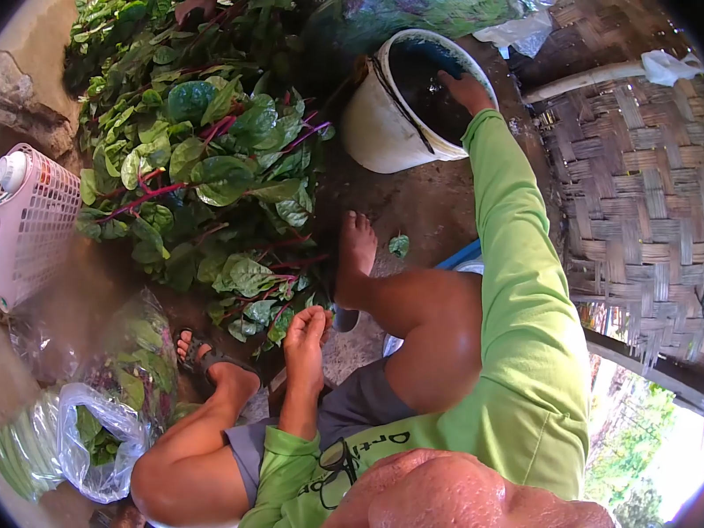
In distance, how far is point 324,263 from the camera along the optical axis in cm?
65.5

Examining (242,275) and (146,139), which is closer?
(146,139)

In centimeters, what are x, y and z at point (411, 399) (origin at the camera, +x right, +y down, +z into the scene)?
(9.0, 20.3, 36.5)

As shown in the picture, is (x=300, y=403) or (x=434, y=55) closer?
(x=300, y=403)

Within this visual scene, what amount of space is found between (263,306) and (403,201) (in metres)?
0.482

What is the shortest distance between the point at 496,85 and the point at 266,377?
1.543 metres

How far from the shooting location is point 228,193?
397 millimetres

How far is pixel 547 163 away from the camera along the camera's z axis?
1077mm

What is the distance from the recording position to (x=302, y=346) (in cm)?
39.4

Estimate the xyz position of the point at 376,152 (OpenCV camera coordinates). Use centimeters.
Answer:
(6.1, -26.7, 61.0)

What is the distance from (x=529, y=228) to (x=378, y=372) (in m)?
0.323

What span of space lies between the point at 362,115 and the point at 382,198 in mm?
242

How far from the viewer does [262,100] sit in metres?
0.391

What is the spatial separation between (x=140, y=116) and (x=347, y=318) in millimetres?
695

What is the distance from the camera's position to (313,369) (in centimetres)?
39.0

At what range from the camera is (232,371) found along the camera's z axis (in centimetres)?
59.2

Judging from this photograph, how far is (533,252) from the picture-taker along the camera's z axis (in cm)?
23.3

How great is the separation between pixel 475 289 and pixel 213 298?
22.47 inches

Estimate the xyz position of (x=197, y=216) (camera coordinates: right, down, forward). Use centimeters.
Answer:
(-28.6, -9.0, 44.1)

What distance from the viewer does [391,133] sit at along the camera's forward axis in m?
0.491
